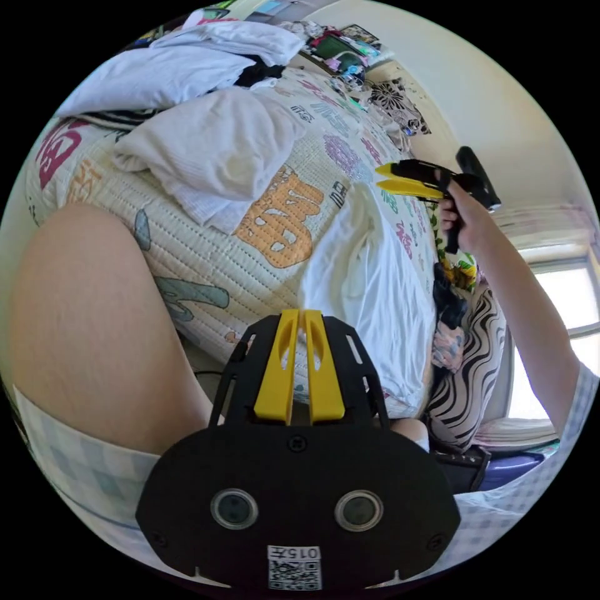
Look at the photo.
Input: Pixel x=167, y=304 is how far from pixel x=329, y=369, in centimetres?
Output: Approx. 18.5 cm
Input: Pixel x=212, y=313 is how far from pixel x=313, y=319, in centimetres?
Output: Approx. 12.5 cm
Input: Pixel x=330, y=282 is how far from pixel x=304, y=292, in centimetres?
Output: Approx. 5.7 cm
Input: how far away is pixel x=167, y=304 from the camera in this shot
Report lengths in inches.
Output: Approx. 6.4 in
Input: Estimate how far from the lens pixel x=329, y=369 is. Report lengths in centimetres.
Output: Approx. 7.9 cm
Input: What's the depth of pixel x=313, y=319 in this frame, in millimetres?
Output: Approx. 114 mm
